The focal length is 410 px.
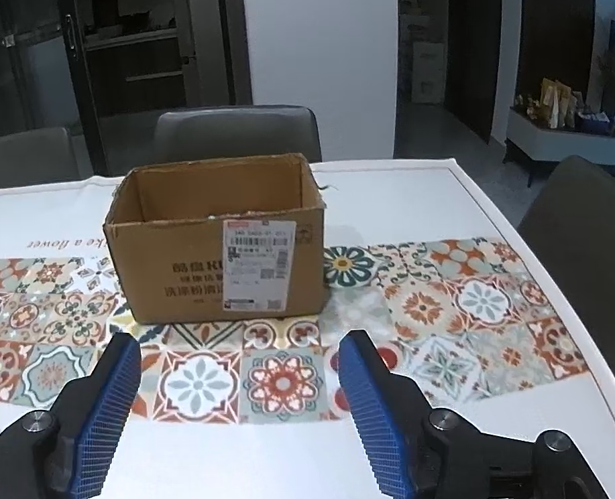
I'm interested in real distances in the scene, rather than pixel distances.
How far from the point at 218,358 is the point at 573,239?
568mm

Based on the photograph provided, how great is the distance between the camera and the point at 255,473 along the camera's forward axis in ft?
1.101

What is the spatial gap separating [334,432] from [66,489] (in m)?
0.344

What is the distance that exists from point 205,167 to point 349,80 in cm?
119.2

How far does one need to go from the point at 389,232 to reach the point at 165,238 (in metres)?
0.369

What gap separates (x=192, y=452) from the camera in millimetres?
348

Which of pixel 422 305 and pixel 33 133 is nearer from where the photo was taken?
pixel 422 305

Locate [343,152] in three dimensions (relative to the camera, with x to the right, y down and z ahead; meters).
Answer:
(0.156, -0.406, 1.713)

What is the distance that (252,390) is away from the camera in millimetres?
412

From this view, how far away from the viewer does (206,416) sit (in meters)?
0.383

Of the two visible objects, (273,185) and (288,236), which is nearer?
(288,236)

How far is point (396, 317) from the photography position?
500 millimetres

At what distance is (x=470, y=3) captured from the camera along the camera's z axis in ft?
8.871

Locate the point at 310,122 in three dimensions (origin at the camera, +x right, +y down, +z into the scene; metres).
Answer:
(0.012, -0.264, 0.842)

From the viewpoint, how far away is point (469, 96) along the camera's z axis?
307.7cm

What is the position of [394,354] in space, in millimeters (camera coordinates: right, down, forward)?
(101, 118, 453)

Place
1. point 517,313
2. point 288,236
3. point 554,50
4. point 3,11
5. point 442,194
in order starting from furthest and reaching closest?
point 554,50 → point 3,11 → point 442,194 → point 517,313 → point 288,236

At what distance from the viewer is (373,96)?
61.85 inches

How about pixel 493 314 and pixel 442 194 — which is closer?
pixel 493 314

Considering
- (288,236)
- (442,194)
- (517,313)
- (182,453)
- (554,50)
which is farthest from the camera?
(554,50)

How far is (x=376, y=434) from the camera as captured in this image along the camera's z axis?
0.332 feet

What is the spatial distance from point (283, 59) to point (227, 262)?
1.260 m

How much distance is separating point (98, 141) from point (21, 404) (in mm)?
1598
